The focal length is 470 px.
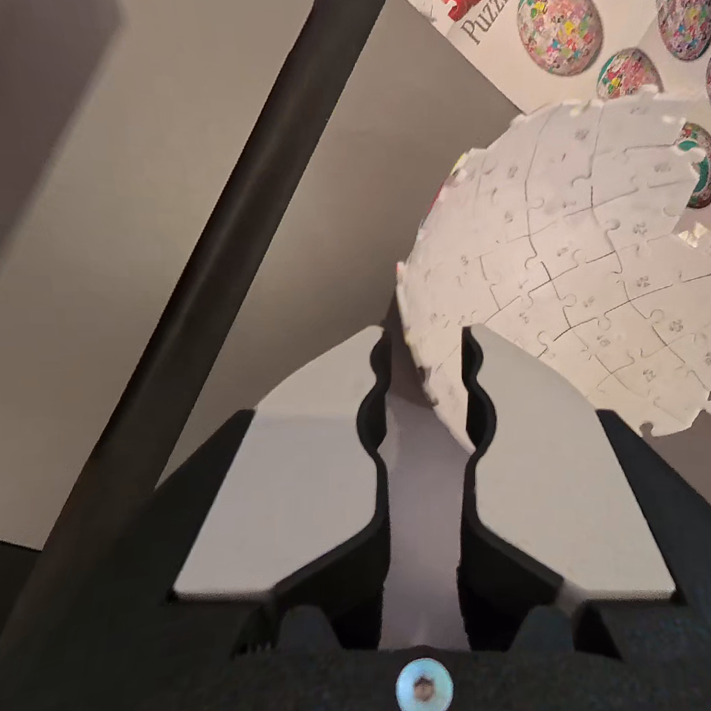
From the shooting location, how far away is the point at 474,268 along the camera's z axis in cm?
17.1

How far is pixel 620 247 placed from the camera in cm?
17.4

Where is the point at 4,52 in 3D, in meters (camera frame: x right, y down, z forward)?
(-0.113, -0.100, 0.179)

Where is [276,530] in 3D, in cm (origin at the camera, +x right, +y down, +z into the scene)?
(-1.1, 2.7, 7.2)

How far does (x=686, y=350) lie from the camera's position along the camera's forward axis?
0.167m

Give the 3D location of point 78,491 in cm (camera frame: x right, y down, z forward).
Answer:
(-9.7, 5.0, 18.7)

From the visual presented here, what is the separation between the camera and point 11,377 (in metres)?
0.182

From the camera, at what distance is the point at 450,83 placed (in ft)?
0.670

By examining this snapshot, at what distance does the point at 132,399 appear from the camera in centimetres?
18.9

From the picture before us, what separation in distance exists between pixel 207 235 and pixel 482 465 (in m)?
0.151

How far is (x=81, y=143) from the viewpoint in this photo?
0.183 m

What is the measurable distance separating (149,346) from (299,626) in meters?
0.151

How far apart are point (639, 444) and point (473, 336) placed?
0.157ft

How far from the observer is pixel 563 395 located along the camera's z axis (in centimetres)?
9.1

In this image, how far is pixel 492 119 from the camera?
20.8 cm
